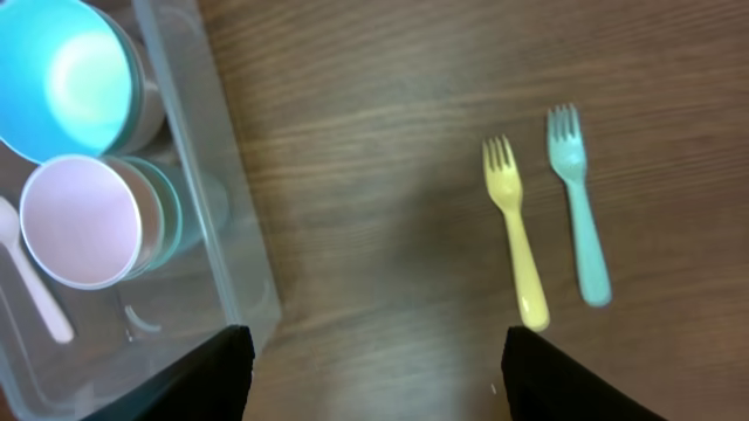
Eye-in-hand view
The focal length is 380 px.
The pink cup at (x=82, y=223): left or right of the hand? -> Left.
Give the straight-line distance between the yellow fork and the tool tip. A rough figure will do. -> Approx. 24 cm.
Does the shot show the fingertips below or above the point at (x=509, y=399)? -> Above.
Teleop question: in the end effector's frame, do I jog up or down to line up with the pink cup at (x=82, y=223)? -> Down.
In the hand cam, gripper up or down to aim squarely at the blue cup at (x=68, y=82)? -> Up.
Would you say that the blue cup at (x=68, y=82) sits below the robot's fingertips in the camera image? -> No.
